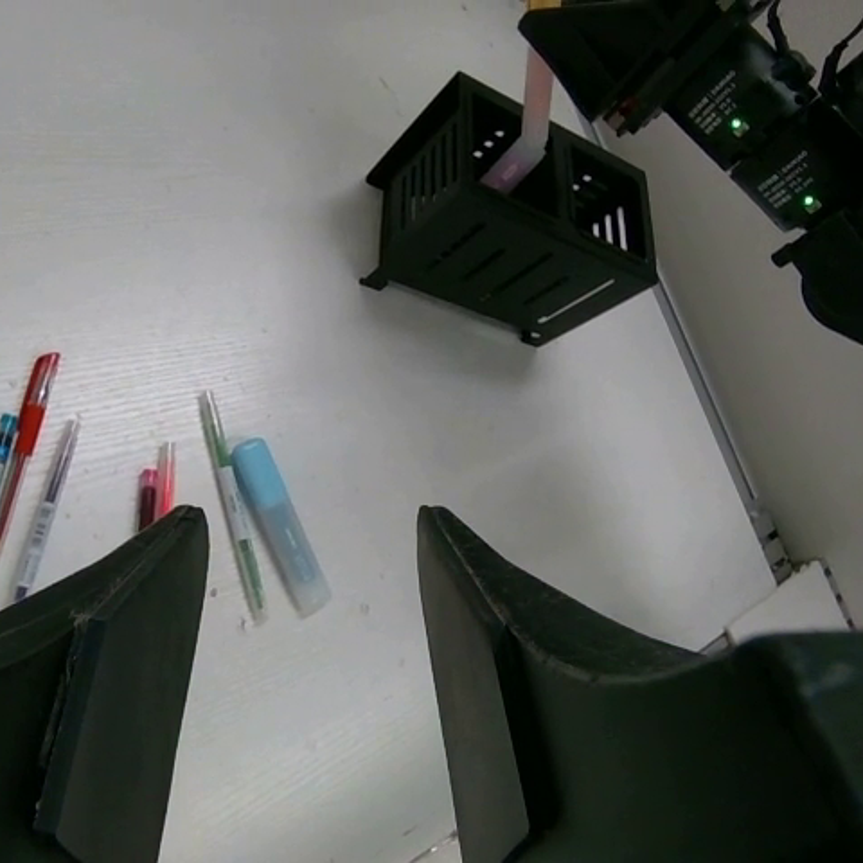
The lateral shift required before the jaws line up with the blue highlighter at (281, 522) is 3 centimetres left.
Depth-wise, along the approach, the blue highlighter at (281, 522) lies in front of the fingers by 16 centimetres.
